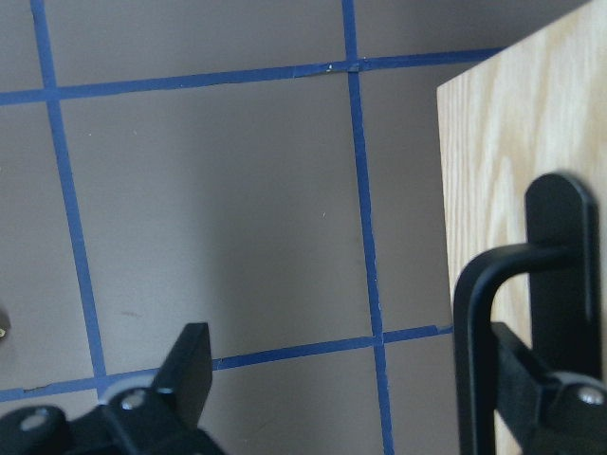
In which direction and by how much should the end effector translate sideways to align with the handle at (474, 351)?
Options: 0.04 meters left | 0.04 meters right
0.04 meters right
